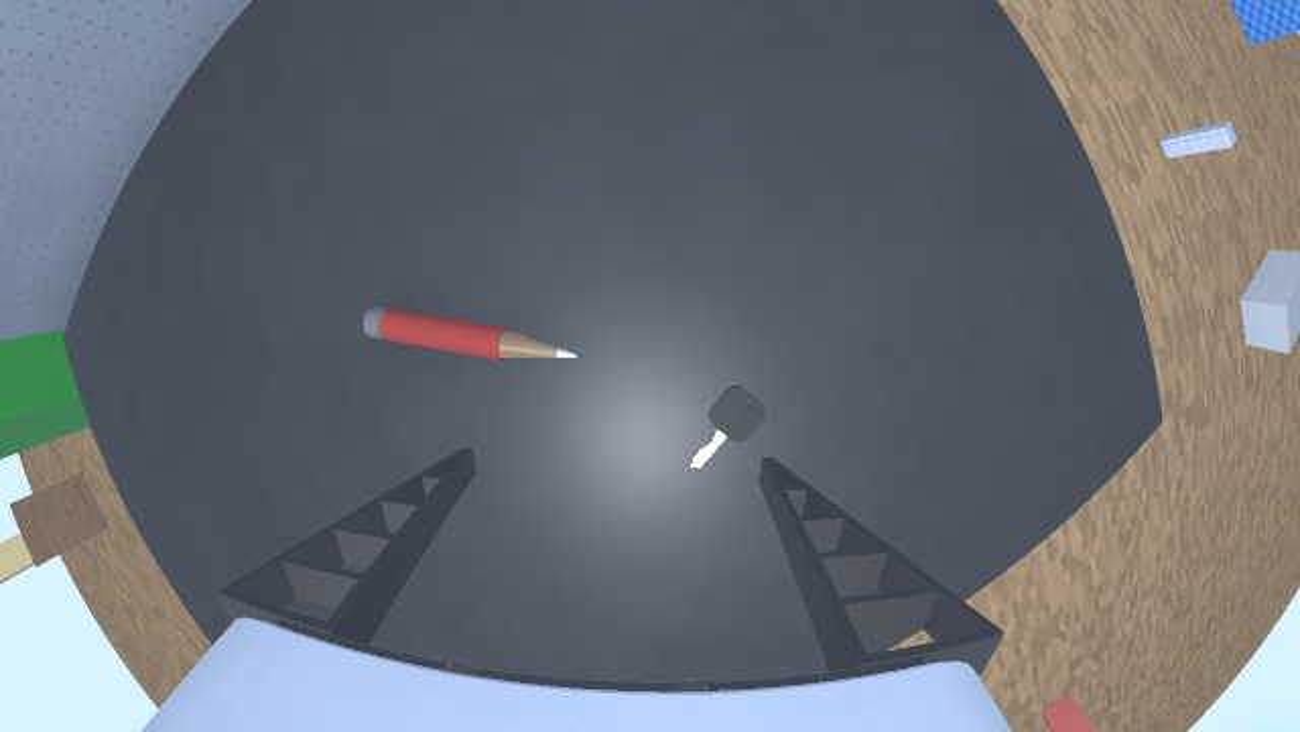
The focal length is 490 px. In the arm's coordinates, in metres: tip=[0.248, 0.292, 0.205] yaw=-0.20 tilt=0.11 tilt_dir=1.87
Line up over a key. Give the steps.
Key: at (732, 419)
Spot straight below the gripper: (641, 387)
Offset right in the image ≈ 0.050 m
Offset up in the image ≈ -0.015 m
Image right, in the arm's axes = (cos(yaw), sin(yaw)) = (cos(-0.20), sin(-0.20)) = (0.980, -0.199)
Image up, in the arm's axes = (-sin(yaw), cos(yaw)) = (0.199, 0.980)
Move = offset right × image right + offset up × image up = 0.050 × (0.980, -0.199) + (-0.015) × (0.199, 0.980) = (0.046, -0.025) m
Target = tip + move = (0.248, 0.292) + (0.046, -0.025) = (0.294, 0.267) m
Length of the move = √(0.046² + (-0.025)²) = 0.052 m
Lined up already (within 0.02 m)? 0.052 ≥ 0.02, so no
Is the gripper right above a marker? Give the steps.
Marker: at (456, 336)
Spot straight below the gripper: (641, 387)
Offset right in the image ≈ -0.098 m
Offset up in the image ≈ 0.027 m
Image right, in the arm's axes = (cos(yaw), sin(yaw)) = (cos(-0.20), sin(-0.20)) = (0.980, -0.199)
Image up, in the arm's axes = (-sin(yaw), cos(yaw)) = (0.199, 0.980)
Move = offset right × image right + offset up × image up = -0.098 × (0.980, -0.199) + 0.027 × (0.199, 0.980) = (-0.091, 0.046) m
Target = tip + move = (0.248, 0.292) + (-0.091, 0.046) = (0.157, 0.338) m
Length of the move = √((-0.091)² + 0.046²) = 0.102 m
Lined up (within 0.02 m)? 0.102 ≥ 0.02, so no
